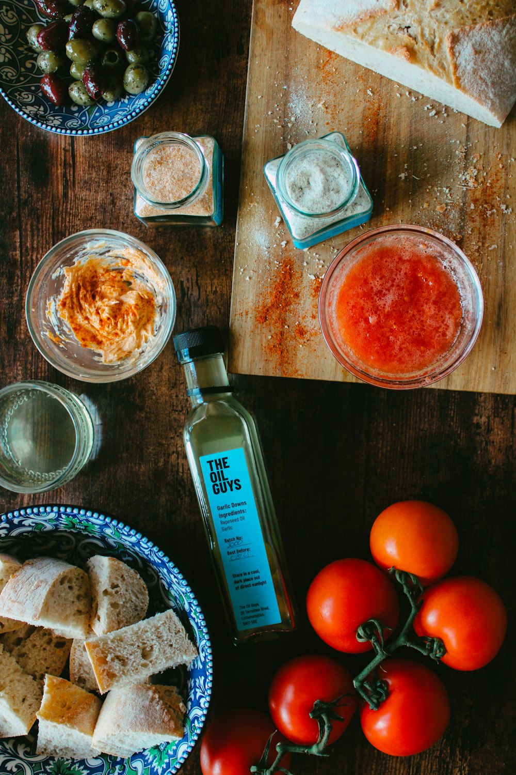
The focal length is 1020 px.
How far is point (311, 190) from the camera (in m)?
0.71
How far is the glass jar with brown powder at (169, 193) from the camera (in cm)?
73.2
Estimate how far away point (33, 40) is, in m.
0.76
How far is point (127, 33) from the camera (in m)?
0.74
